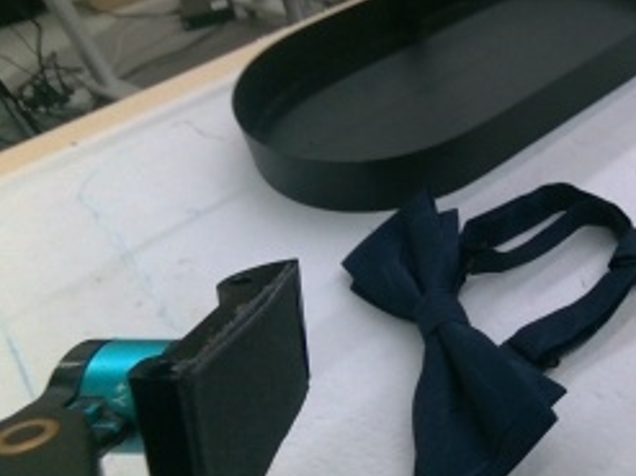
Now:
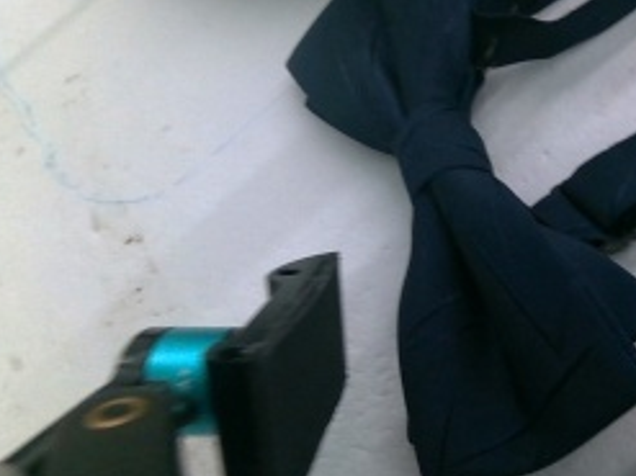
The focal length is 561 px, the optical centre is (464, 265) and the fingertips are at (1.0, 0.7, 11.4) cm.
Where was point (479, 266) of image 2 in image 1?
[465, 372]
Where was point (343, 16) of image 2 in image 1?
[382, 239]
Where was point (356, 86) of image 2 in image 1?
[390, 277]
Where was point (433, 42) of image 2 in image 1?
[440, 257]
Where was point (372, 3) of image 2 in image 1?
[402, 234]
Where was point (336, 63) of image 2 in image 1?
[377, 264]
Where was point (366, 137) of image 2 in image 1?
[395, 306]
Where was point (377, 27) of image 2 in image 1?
[403, 246]
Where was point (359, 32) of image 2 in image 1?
[392, 248]
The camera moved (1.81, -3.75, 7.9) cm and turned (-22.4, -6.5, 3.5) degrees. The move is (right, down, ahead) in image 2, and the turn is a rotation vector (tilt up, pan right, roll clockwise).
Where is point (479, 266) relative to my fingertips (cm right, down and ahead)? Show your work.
Same point in image 1: (465, 372)
Lens distortion: small
Corrected for the turn = (465, 372) rotated by (22.4, 6.5, -3.5) degrees = (530, 147)
Parallax in y = 147 − 266 = -119 px
Pixels from centre = 147 − 265 = -118 px
Depth = (focal length × move down − pixels from centre × move ahead) ÷ parallax = (561 × (-3.75) − (-118) × 7.9) ÷ (-119) = (-2103.75 − (-932.2)) ÷ (-119) = -1171.55 ÷ (-119) = 9.8 cm
Right of the camera = (x − centre x) × depth ÷ focal length = (479 − 464) × 9.8 ÷ 561 = 0.3 cm
Down from the camera = (y − centre y) × depth ÷ focal length = (266 − 265) × 9.8 ÷ 561 = 0.0 cm
From the fingertips = (right, down, depth) − fingertips = (0.3, 0.0, 9.8) − (1.0, 0.7, 11.4) = (-0.7, -0.7, -1.6) cm
Between the fingers? maybe
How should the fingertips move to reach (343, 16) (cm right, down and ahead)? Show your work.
Same point in image 1: (382, 239)
Lens distortion: small
Corrected for the turn = (382, 239) rotated by (22.4, 6.5, -3.5) degrees = (433, 8)
Parallax in x = 433 − 343 = 90 px
Pixels from centre = 433 − 464 = -31 px
Depth = (focal length × move right − pixels from centre × move ahead) ÷ parallax = (561 × 1.81 − (-31) × 7.9) ÷ 90 = (1015.41 − (-244.9)) ÷ 90 = 1260.31 ÷ 90 = 14.0 cm
Right of the camera = (x − centre x) × depth ÷ focal length = (343 − 464) × 14.0 ÷ 561 = -3.0 cm
Down from the camera = (y − centre y) × depth ÷ focal length = (16 − 265) × 14.0 ÷ 561 = -6.2 cm
From the fingertips = (right, down, depth) − fingertips = (-3.0, -6.2, 14.0) − (1.0, 0.7, 11.4) = (-4.0, -6.9, 2.6) cm
Between the fingers? no
